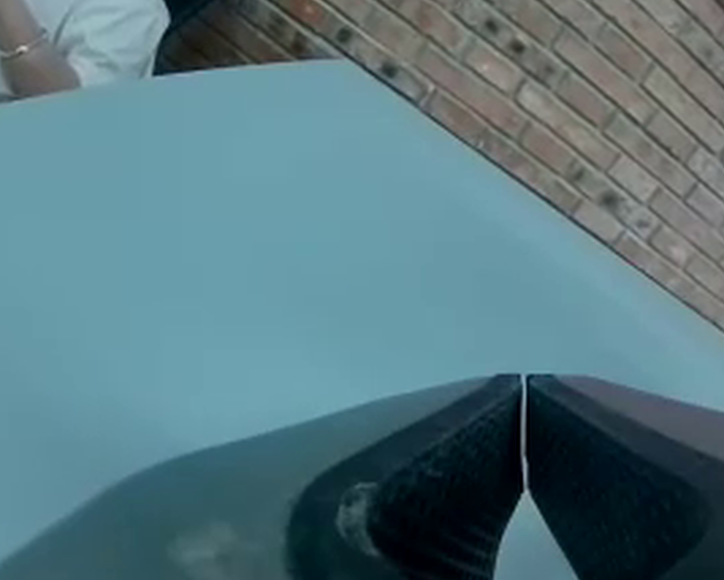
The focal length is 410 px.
more distant of point column 196, row 69 / point column 183, row 204	point column 196, row 69
point column 649, row 4 depth from viewpoint	47.5cm
camera-to-point column 446, row 250 distance	40.6cm
point column 196, row 69 to point column 183, row 204 straight line	70.0cm
point column 719, row 177 camera distance	59.3cm
viewer distance to point column 432, row 361	28.8cm
